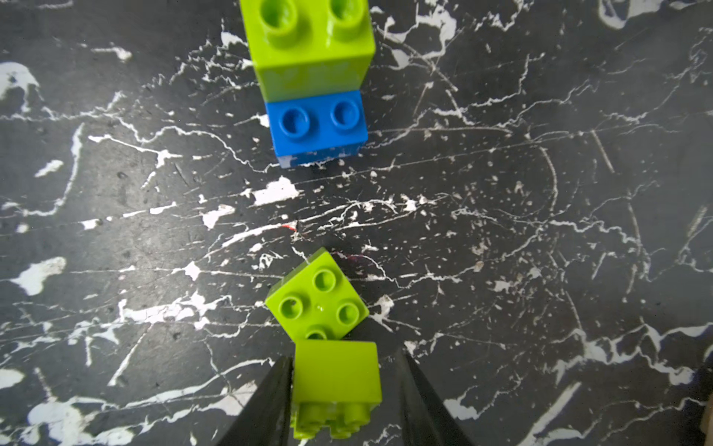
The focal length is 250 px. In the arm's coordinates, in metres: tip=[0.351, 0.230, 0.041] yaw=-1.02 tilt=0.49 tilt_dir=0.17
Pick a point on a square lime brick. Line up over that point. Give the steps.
Square lime brick: pixel (315, 304)
Going straight down, the gripper lands at: (348, 368)
Gap right in the picture: about -0.012 m
Gap up in the picture: about 0.021 m
Picture right, in the arm's axes = (cos(yaw), sin(yaw)) = (cos(-1.02), sin(-1.02)) = (0.523, -0.852)
Picture up, in the arm's axes = (-sin(yaw), cos(yaw)) = (0.852, 0.523)
Move = gap right * picture right + gap up * picture up = -0.012 * (0.523, -0.852) + 0.021 * (0.852, 0.523) = (0.012, 0.021) m
Target = tip + move = (0.351, 0.230) + (0.012, 0.021) = (0.363, 0.251) m
Distance to move = sqrt(0.012^2 + 0.021^2) = 0.024 m
Already lined up (within 0.02 m)? 0.024 >= 0.02, so no
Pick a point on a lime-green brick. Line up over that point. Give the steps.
Lime-green brick: pixel (310, 39)
Going straight down, the gripper lands at: (348, 368)
Gap right in the picture: about -0.017 m
Gap up in the picture: about 0.093 m
Picture right, in the arm's axes = (cos(yaw), sin(yaw)) = (cos(-1.02), sin(-1.02)) = (0.523, -0.852)
Picture up, in the arm's axes = (-sin(yaw), cos(yaw)) = (0.852, 0.523)
Move = gap right * picture right + gap up * picture up = -0.017 * (0.523, -0.852) + 0.093 * (0.852, 0.523) = (0.070, 0.063) m
Target = tip + move = (0.351, 0.230) + (0.070, 0.063) = (0.421, 0.293) m
Distance to move = sqrt(0.070^2 + 0.063^2) = 0.094 m
Already lined up (within 0.02 m)? 0.094 >= 0.02, so no
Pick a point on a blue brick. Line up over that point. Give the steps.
Blue brick: pixel (318, 126)
Going straight down, the gripper lands at: (348, 368)
Gap right in the picture: about -0.013 m
Gap up in the picture: about 0.081 m
Picture right, in the arm's axes = (cos(yaw), sin(yaw)) = (cos(-1.02), sin(-1.02)) = (0.523, -0.852)
Picture up, in the arm's axes = (-sin(yaw), cos(yaw)) = (0.852, 0.523)
Move = gap right * picture right + gap up * picture up = -0.013 * (0.523, -0.852) + 0.081 * (0.852, 0.523) = (0.062, 0.053) m
Target = tip + move = (0.351, 0.230) + (0.062, 0.053) = (0.413, 0.283) m
Distance to move = sqrt(0.062^2 + 0.053^2) = 0.082 m
Already lined up (within 0.02 m)? 0.082 >= 0.02, so no
